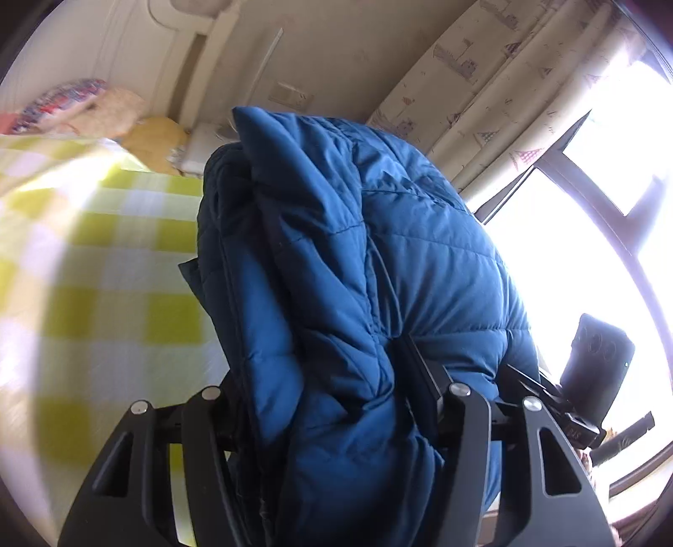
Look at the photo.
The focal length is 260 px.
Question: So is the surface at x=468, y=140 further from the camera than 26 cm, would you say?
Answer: Yes.

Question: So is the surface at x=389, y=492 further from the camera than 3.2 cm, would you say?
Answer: Yes.

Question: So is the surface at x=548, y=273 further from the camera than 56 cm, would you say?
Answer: Yes.

